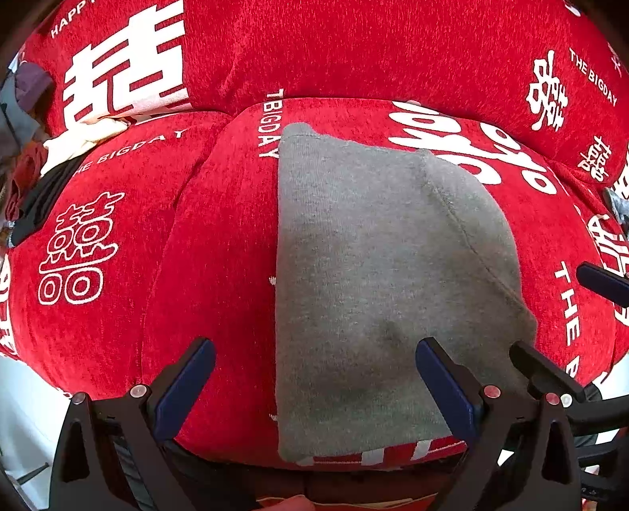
is pixel (300, 414) closer than 9 centimeters to the camera No.
Distance of pixel (310, 158) from the lens? Tell me briefly. About 20.2 centimeters from the camera.
What's the depth to pixel (329, 340)? Tell me briefly. Depth: 13.7 centimeters.
Tell me the distance between the camera and pixel (243, 320). Tell me briefly. Depth: 18.8 centimeters.
